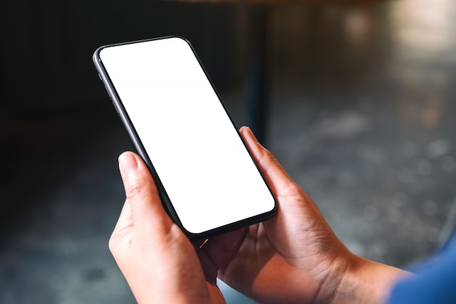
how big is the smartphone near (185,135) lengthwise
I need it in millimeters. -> 140
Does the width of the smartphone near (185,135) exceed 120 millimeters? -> No
